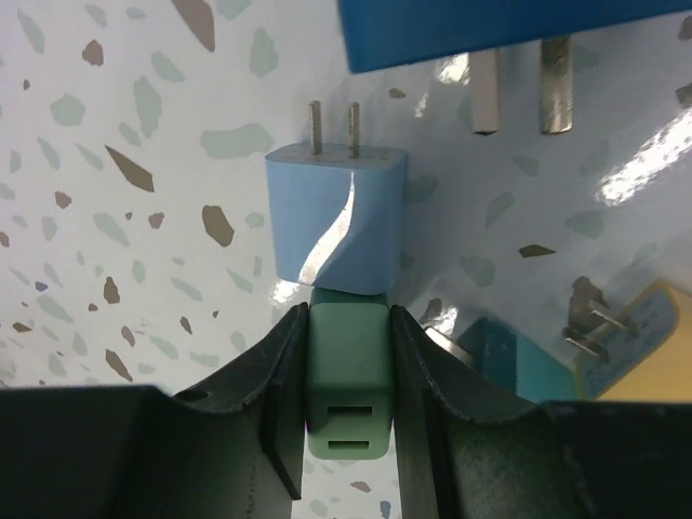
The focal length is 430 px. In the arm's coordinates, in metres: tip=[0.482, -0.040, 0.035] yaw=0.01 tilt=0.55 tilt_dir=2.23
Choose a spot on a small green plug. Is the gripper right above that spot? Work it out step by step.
Small green plug: at (347, 373)
Going straight down, the gripper lands at: (371, 287)
Gap right in the picture ≈ 0.011 m, after correcting for the viewing angle (in raw pixels, the point is left of the landing spot)
Gap up in the picture ≈ 0.004 m
Picture right, in the arm's axes = (cos(yaw), sin(yaw)) = (cos(0.01), sin(0.01)) = (1.000, 0.010)
Picture up, in the arm's axes = (-sin(yaw), cos(yaw)) = (-0.010, 1.000)
Move = gap right × picture right + gap up × picture up = 0.011 × (1.000, 0.010) + 0.004 × (-0.010, 1.000) = (0.011, 0.004) m
Goal = tip + move = (0.482, -0.040) + (0.011, 0.004) = (0.493, -0.036) m
Length of the move = √(0.011² + 0.004²) = 0.012 m
Lined up (within 0.02 m)? 0.012 < 0.02, so yes
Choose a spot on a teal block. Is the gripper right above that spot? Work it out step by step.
Teal block: at (508, 362)
Going straight down, the gripper lands at: (371, 287)
Gap right in the picture ≈ 0.054 m
Gap up in the picture ≈ -0.011 m
Picture right, in the arm's axes = (cos(yaw), sin(yaw)) = (cos(0.01), sin(0.01)) = (1.000, 0.010)
Picture up, in the arm's axes = (-sin(yaw), cos(yaw)) = (-0.010, 1.000)
Move = gap right × picture right + gap up × picture up = 0.054 × (1.000, 0.010) + (-0.011) × (-0.010, 1.000) = (0.054, -0.010) m
Goal = tip + move = (0.482, -0.040) + (0.054, -0.010) = (0.536, -0.050) m
Length of the move = √(0.054² + (-0.010)²) = 0.055 m
Lined up (within 0.02 m)? 0.055 ≥ 0.02, so no
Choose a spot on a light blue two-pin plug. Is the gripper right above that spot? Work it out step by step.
Light blue two-pin plug: at (337, 223)
Going straight down, the gripper lands at: (371, 287)
Gap right in the picture ≈ -0.002 m
Gap up in the picture ≈ 0.038 m
Picture right, in the arm's axes = (cos(yaw), sin(yaw)) = (cos(0.01), sin(0.01)) = (1.000, 0.010)
Picture up, in the arm's axes = (-sin(yaw), cos(yaw)) = (-0.010, 1.000)
Move = gap right × picture right + gap up × picture up = -0.002 × (1.000, 0.010) + 0.038 × (-0.010, 1.000) = (-0.002, 0.038) m
Goal = tip + move = (0.482, -0.040) + (-0.002, 0.038) = (0.480, -0.002) m
Length of the move = √((-0.002)² + 0.038²) = 0.038 m
Lined up (within 0.02 m)? 0.038 ≥ 0.02, so no
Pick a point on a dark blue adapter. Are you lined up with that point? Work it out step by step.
Dark blue adapter: at (508, 28)
Going straight down, the gripper lands at: (371, 287)
Gap right in the picture ≈ 0.042 m
Gap up in the picture ≈ 0.087 m
Picture right, in the arm's axes = (cos(yaw), sin(yaw)) = (cos(0.01), sin(0.01)) = (1.000, 0.010)
Picture up, in the arm's axes = (-sin(yaw), cos(yaw)) = (-0.010, 1.000)
Move = gap right × picture right + gap up × picture up = 0.042 × (1.000, 0.010) + 0.087 × (-0.010, 1.000) = (0.041, 0.087) m
Goal = tip + move = (0.482, -0.040) + (0.041, 0.087) = (0.523, 0.047) m
Length of the move = √(0.041² + 0.087²) = 0.096 m
Lined up (within 0.02 m)? 0.096 ≥ 0.02, so no
